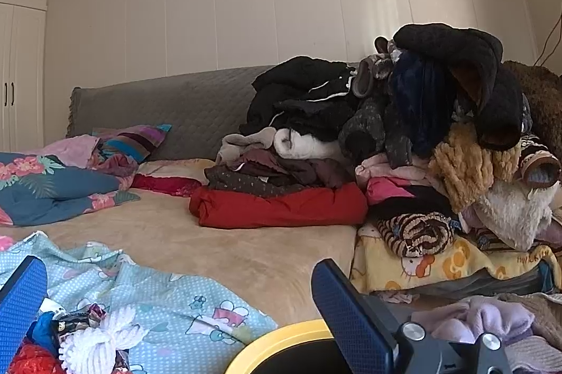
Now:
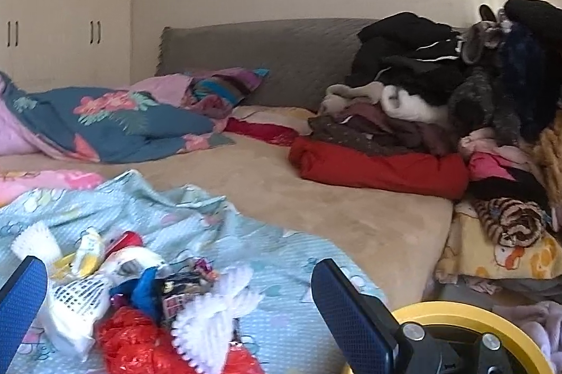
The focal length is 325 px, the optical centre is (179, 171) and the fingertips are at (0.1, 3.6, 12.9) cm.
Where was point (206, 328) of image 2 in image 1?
[89, 355]
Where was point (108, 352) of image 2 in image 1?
out of view
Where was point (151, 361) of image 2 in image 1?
out of view
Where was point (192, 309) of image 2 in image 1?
[72, 338]
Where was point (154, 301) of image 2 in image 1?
[52, 339]
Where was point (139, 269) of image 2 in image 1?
[40, 315]
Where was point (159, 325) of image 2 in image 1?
[56, 357]
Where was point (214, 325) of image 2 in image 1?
[98, 353]
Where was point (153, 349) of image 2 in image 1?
out of view
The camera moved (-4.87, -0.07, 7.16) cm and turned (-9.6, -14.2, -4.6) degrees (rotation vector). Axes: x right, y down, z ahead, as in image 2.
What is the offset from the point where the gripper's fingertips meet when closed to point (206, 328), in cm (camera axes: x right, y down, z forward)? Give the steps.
Same point in image 1: (89, 355)
Lens distortion: too large to triangulate
Estimated depth ≈ 22.8 cm
Right of the camera ≈ 2.1 cm
Down from the camera ≈ 12.0 cm
Offset = (right, down, depth) − fingertips = (2.1, 12.0, 22.8) − (0.1, 3.6, 12.9) = (2.0, 8.4, 9.9) cm
Between the fingers? no
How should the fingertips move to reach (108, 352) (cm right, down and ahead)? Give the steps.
Same point in image 1: out of view, so can't triangulate
Estimated depth ≈ 24.1 cm
Right of the camera ≈ -6.0 cm
Down from the camera ≈ 15.4 cm
Offset = (right, down, depth) − fingertips = (-6.0, 15.4, 24.1) − (0.1, 3.6, 12.9) = (-6.1, 11.8, 11.2) cm
Between the fingers? no
